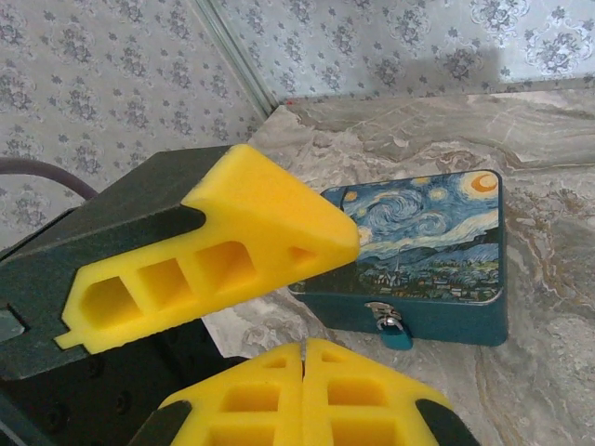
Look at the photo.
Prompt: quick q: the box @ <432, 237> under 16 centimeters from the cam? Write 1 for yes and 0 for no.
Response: 0

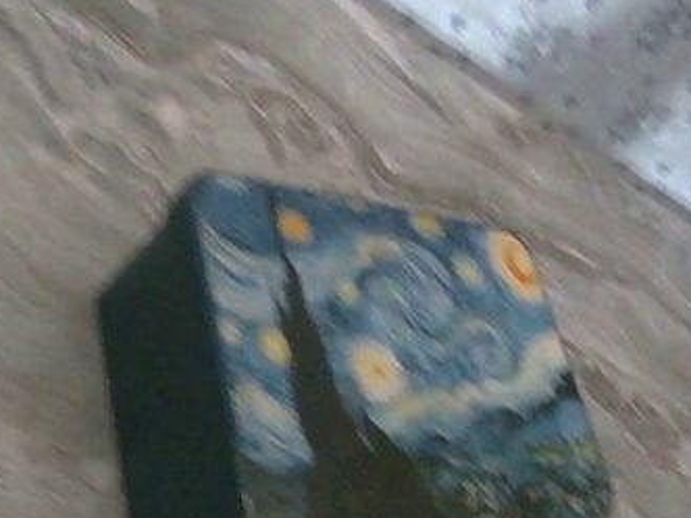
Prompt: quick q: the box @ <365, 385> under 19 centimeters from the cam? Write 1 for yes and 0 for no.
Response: 0

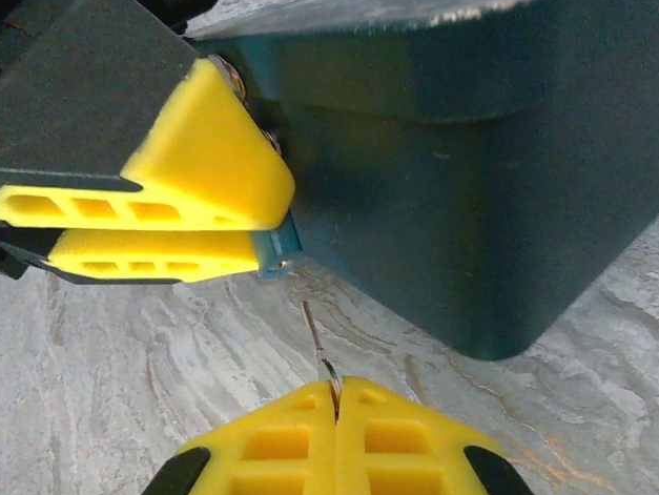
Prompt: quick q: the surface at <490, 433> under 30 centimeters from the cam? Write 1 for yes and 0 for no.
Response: 1

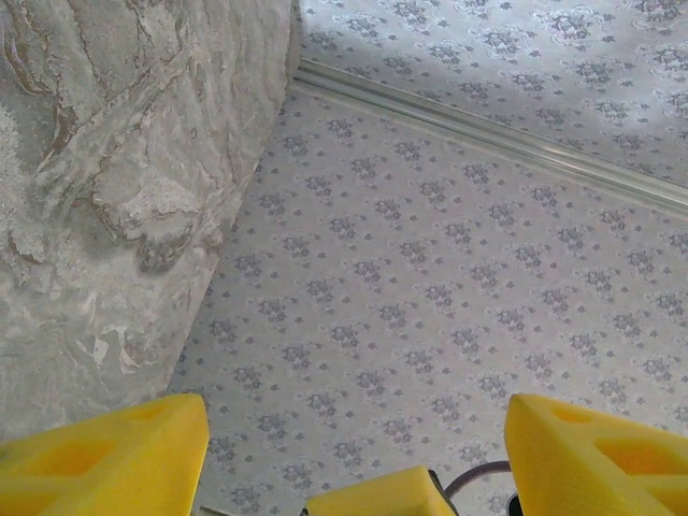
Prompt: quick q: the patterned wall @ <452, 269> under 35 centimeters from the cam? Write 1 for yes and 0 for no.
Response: 0

